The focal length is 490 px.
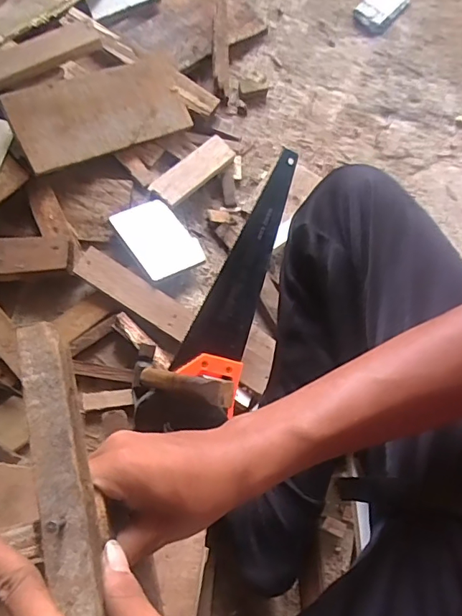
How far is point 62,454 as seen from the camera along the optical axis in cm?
24.0

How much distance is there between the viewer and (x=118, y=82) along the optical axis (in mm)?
853

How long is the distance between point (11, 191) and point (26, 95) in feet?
0.47

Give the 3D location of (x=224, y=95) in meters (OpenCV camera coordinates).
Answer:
(-0.015, -0.386, 0.971)

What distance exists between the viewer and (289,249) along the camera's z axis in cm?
59.0

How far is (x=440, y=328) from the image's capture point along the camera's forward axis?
1.152ft

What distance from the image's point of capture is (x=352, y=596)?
1.162ft

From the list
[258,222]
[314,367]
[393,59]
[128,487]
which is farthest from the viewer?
[393,59]

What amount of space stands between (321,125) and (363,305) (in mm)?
572

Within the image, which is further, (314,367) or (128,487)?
(314,367)

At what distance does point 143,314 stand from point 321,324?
314mm

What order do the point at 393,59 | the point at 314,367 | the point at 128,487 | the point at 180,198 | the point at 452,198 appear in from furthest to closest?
the point at 393,59, the point at 452,198, the point at 180,198, the point at 314,367, the point at 128,487

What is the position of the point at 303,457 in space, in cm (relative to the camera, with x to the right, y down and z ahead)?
(4.7, 9.8, 31.3)

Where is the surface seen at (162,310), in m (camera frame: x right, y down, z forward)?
(-0.106, 0.006, 0.756)

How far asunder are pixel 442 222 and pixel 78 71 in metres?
0.69

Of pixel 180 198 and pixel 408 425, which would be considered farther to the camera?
pixel 180 198

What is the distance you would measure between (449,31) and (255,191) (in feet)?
1.80

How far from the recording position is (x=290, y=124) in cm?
97.8

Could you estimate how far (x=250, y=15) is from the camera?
3.446ft

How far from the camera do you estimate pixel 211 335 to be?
0.70 meters

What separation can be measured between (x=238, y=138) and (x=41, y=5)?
0.42m

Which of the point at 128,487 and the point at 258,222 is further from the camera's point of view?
the point at 258,222

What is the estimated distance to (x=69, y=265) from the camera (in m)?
0.75
